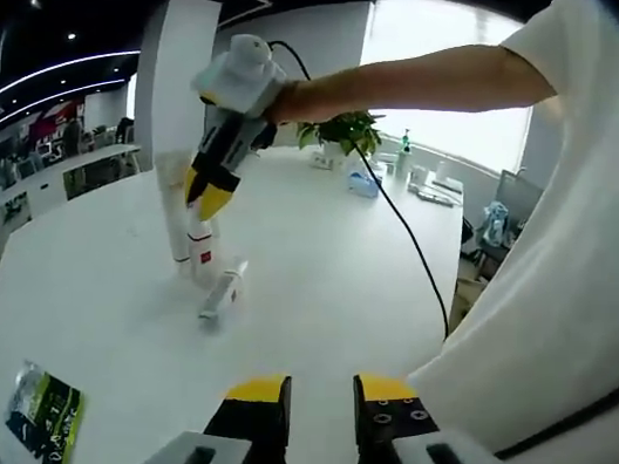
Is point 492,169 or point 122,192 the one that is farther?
point 492,169

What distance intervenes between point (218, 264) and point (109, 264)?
0.234 meters

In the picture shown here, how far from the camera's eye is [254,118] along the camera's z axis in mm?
234

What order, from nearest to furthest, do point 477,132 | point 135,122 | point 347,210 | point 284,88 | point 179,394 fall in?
1. point 179,394
2. point 284,88
3. point 347,210
4. point 477,132
5. point 135,122

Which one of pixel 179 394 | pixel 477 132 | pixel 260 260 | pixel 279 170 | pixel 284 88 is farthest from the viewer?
pixel 477 132

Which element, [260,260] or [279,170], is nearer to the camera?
[260,260]

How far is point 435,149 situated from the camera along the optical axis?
6.664 feet

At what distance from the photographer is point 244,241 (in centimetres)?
45.1

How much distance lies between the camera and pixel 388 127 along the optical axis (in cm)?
221.4

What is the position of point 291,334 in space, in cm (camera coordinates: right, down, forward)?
(-2.2, 12.0, 27.3)

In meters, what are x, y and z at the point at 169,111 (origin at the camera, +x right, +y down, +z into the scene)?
(-1.506, -1.350, 2.148)

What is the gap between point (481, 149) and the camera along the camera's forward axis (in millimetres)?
1800

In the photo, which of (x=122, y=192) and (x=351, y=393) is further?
(x=122, y=192)

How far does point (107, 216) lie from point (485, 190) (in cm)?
252.2

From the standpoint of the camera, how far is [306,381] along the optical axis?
218 mm

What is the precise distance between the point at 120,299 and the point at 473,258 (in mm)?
2216

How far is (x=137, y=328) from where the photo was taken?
0.784 feet

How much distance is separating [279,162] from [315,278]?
850mm

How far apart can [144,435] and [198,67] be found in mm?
3111

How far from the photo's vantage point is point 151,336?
0.768ft

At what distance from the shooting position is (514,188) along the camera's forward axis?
51.24 inches

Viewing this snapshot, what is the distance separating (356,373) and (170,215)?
299 millimetres

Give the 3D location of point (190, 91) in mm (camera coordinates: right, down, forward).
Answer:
(-1332, -1621, 2240)
